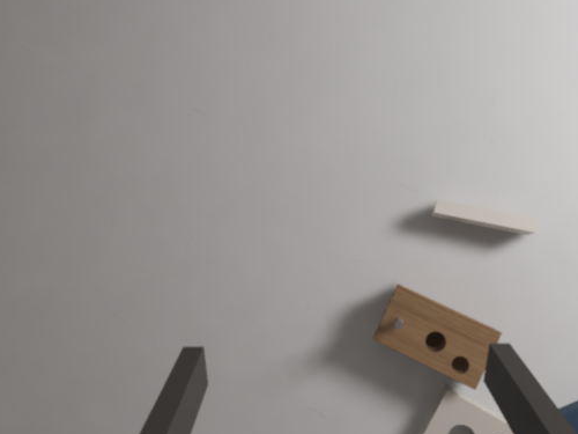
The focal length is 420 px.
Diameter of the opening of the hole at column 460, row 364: 0.013 meters
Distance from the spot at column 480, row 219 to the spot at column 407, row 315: 0.091 meters
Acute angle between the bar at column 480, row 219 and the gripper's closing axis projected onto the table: 13 degrees
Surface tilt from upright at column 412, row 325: 90 degrees
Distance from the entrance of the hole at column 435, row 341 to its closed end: 0.020 meters
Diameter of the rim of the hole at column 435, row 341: 0.015 meters
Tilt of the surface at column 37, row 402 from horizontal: 0 degrees
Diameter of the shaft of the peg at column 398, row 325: 0.006 meters
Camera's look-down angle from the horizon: 74 degrees
